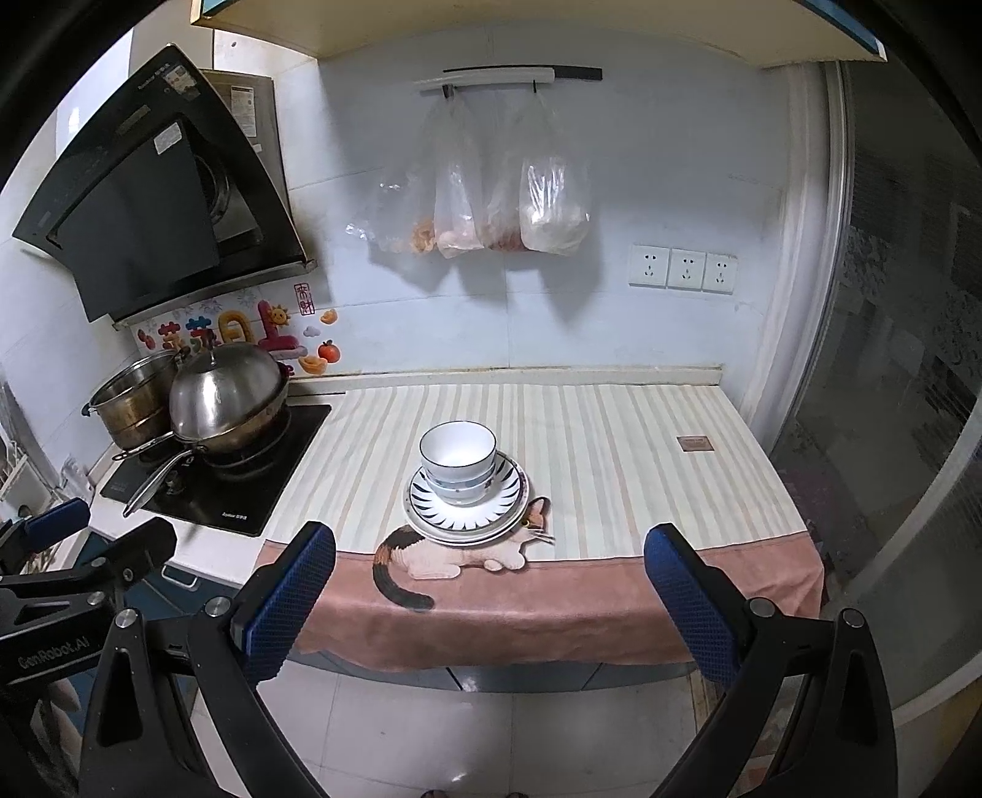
If the stove near [223, 491] were pushed sideways toward the image's middle, would it go right or left?
Answer: Right.
After swapping the positions of the small brown square near [690, 441] and the stove near [223, 491] in an editor, which side of the small brown square near [690, 441] is the stove near [223, 491] on, left or right?
Answer: Right.
